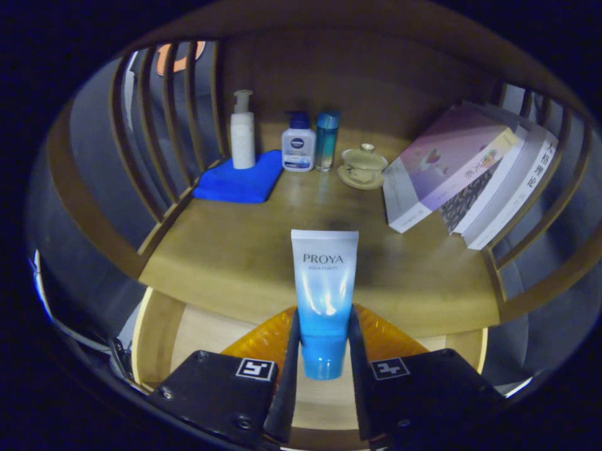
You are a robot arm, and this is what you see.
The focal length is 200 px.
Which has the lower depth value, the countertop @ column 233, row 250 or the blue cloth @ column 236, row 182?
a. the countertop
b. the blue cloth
a
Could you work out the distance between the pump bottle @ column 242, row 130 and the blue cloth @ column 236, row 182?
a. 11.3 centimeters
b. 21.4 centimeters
a
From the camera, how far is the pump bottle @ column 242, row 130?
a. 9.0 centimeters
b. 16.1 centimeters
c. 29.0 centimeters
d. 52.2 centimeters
c
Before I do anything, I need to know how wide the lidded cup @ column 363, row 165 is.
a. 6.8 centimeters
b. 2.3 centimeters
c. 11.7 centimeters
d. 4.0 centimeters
a
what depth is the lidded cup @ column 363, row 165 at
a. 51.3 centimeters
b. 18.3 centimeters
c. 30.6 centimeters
c
